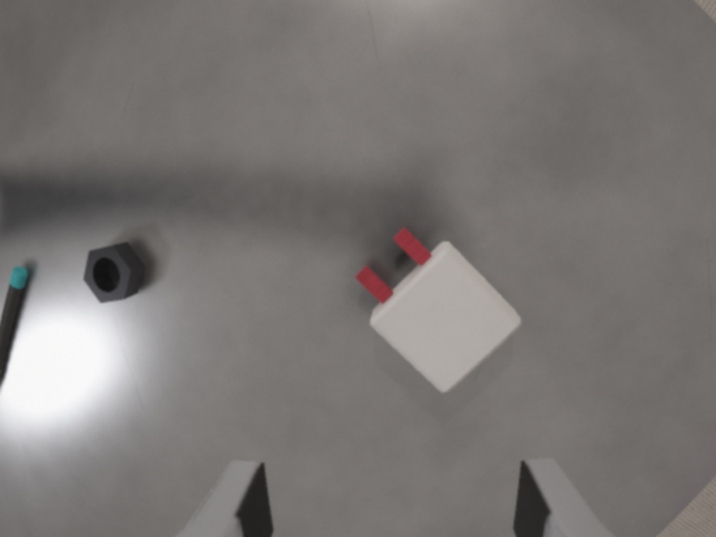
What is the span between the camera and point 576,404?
215mm

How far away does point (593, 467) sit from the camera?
8.63 inches

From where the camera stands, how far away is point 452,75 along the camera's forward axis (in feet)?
0.644

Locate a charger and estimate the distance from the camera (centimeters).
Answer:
[440,312], 19.0 centimeters

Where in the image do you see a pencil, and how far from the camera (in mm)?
(5, 327), 235 mm

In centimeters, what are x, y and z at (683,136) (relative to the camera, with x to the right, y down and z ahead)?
(14.7, -6.2, 18.7)

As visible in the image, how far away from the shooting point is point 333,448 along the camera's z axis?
0.760 feet

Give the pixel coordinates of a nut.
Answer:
(102,277)

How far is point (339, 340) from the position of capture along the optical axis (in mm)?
222

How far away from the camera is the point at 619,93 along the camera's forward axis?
0.188m

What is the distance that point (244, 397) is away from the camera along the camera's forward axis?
23.2cm

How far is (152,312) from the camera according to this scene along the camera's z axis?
230mm

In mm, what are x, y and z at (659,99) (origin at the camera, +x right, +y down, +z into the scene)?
(133, -78, 186)

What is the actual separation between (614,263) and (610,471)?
0.360 ft

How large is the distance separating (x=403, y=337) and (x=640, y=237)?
0.117 m

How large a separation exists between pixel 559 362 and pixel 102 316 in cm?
22.6

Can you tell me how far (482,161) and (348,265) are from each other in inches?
2.86
